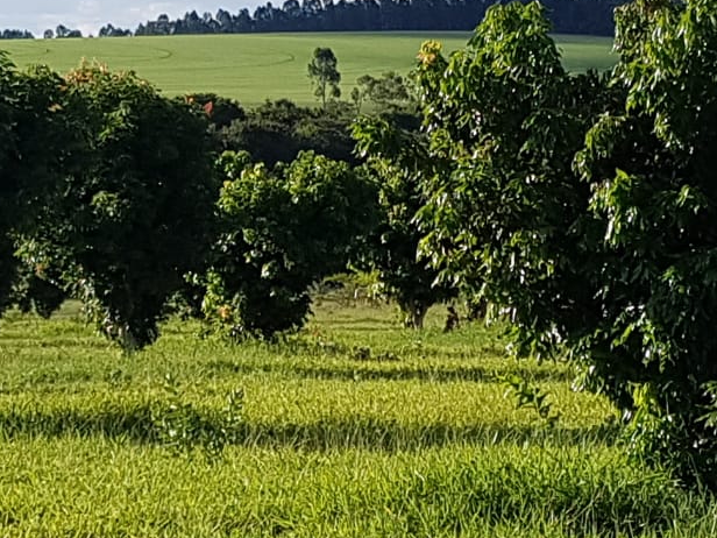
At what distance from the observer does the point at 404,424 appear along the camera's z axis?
1336 centimetres

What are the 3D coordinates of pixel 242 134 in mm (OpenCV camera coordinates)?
(-6344, -7396, 75451)

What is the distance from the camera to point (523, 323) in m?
9.73

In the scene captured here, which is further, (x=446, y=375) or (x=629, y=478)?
(x=446, y=375)

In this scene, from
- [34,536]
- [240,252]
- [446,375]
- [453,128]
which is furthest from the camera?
[240,252]

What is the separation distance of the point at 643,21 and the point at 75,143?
7207mm

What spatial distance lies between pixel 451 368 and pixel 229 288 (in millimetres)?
8867

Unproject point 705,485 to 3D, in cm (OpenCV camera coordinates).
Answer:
(239, 149, 937)

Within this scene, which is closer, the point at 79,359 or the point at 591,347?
the point at 591,347

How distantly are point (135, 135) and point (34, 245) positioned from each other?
2.56 meters

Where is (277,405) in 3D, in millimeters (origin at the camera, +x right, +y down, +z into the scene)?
(-861, 1465, 14987)

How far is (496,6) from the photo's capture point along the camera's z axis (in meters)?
9.56

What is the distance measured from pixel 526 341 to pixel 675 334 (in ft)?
3.79

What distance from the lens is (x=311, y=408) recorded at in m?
14.7

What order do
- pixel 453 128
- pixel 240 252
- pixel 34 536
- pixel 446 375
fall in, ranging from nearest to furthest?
pixel 34 536, pixel 453 128, pixel 446 375, pixel 240 252

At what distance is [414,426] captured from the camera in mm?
13213

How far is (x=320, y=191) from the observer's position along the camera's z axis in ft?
97.6

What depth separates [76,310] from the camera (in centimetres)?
5309

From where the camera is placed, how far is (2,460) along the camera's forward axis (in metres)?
10.9

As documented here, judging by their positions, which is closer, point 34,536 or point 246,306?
point 34,536

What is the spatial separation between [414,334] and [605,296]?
23.6m

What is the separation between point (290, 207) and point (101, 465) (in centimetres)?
1883

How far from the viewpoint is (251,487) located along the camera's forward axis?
957 centimetres
